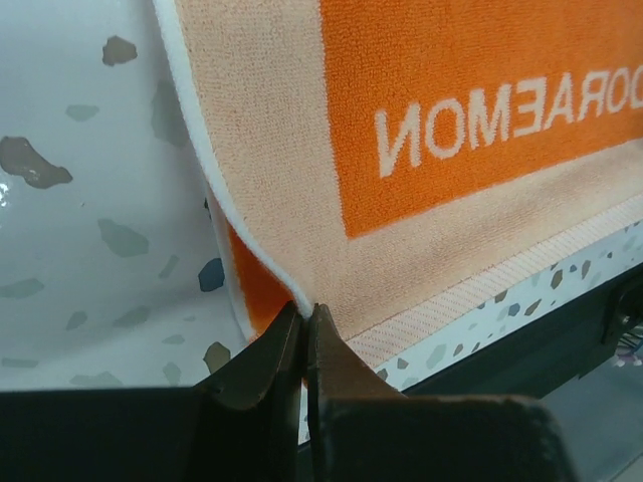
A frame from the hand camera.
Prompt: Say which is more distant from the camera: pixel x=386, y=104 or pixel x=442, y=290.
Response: Pixel x=442, y=290.

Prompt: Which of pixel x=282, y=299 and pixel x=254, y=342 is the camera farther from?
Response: Pixel x=282, y=299.

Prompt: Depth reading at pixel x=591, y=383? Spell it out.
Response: Eighteen inches.

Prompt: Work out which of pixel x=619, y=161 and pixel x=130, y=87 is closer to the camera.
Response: Pixel x=130, y=87.

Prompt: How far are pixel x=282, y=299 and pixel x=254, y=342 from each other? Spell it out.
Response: Three inches.

